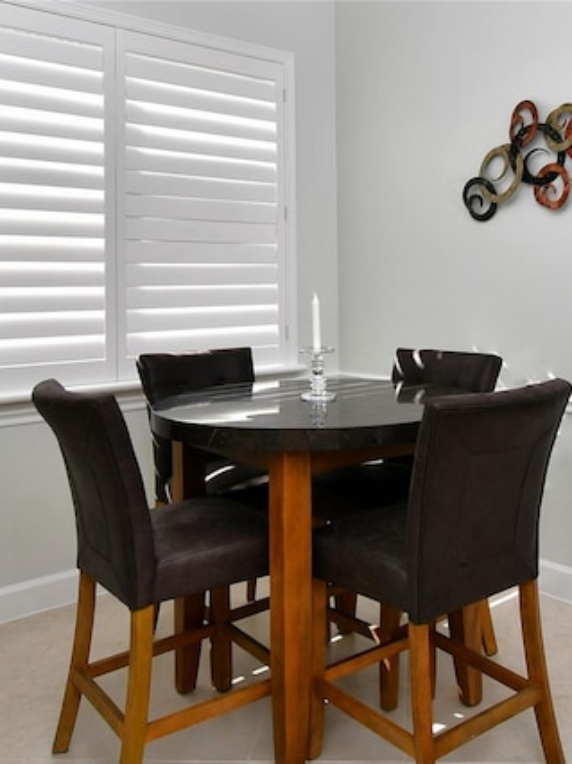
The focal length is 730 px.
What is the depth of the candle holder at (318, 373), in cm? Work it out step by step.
Endpoints: (319, 347), (318, 403)
Real span: about 17.3 cm
Span in pixels = sqrt((319 - 318)^2 + (403 - 347)^2) = 56 px
Depth = focal length * real span / span in pixels = 730 * 17.3 / 56 = 225.5 cm
